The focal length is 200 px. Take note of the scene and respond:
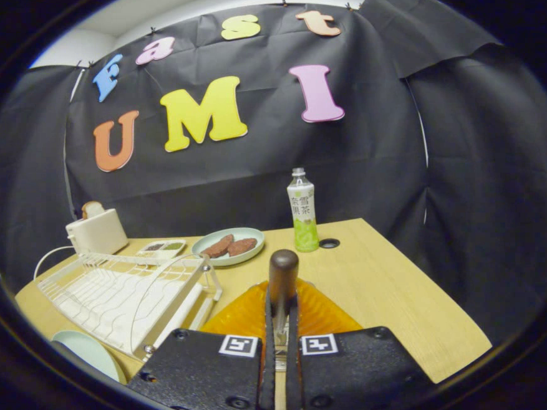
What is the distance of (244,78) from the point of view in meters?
0.65

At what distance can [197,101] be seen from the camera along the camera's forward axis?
67.2 centimetres

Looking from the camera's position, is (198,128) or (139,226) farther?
(139,226)

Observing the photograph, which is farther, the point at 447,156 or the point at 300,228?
the point at 447,156

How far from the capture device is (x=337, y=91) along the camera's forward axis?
0.65 metres

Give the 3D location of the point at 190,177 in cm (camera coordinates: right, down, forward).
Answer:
(-32.7, -12.3, 73.8)

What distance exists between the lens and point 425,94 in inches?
19.26

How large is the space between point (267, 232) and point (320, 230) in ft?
0.56

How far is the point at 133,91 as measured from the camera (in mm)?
636

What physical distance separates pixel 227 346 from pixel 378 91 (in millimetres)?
953

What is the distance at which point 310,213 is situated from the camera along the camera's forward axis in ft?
1.44

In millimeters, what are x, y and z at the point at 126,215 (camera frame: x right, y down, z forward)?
(-705, 60, 773)

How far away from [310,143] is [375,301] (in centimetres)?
63.6

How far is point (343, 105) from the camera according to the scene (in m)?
0.66

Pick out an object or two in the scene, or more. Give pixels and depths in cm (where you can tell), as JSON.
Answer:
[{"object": "orange ribbed basket", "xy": [244, 315], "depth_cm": 9.2}, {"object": "small condiment tray", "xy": [163, 247], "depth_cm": 58.5}, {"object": "white toaster", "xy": [96, 229]}, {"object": "green drink bottle", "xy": [303, 213], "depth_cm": 43.7}, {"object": "spoon", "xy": [283, 275], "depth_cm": 9.5}, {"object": "pale green plate", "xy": [86, 352]}]

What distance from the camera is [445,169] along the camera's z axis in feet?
1.73

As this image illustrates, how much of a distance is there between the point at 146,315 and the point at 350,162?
804mm

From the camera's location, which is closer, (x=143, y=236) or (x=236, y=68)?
(x=236, y=68)
